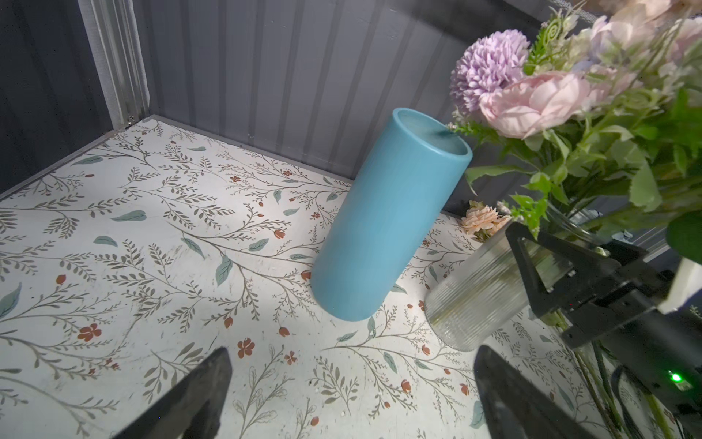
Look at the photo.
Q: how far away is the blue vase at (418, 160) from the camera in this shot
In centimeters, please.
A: 17.4
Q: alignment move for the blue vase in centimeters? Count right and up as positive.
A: +4.9, +4.4
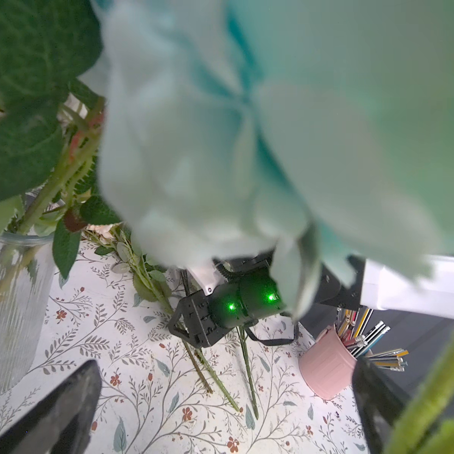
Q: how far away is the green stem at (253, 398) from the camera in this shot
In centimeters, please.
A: 41.7
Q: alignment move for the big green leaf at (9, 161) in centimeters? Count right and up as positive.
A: -5.5, +7.2
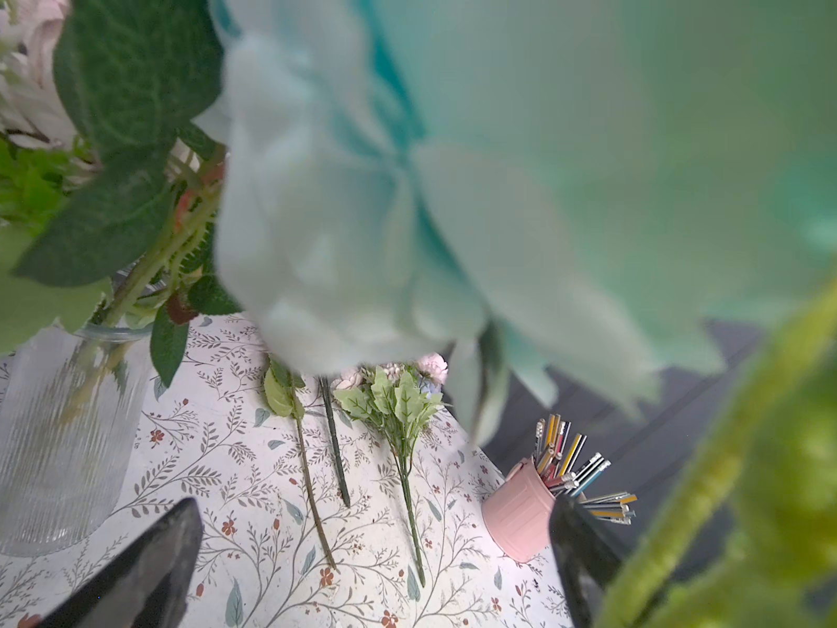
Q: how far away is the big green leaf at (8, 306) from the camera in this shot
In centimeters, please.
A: 10.8
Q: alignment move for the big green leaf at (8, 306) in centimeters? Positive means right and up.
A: -11.1, +4.1
